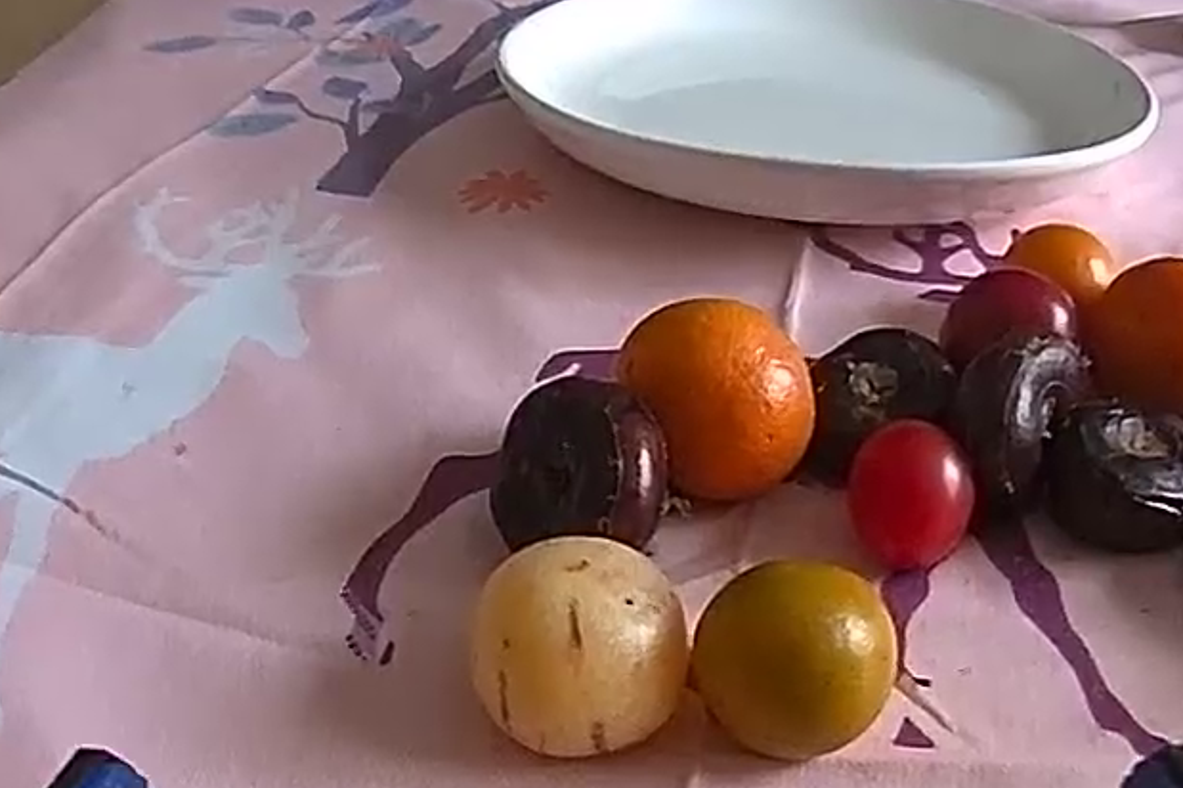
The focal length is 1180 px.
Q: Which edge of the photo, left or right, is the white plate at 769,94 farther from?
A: left
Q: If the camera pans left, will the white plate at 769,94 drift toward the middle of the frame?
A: no
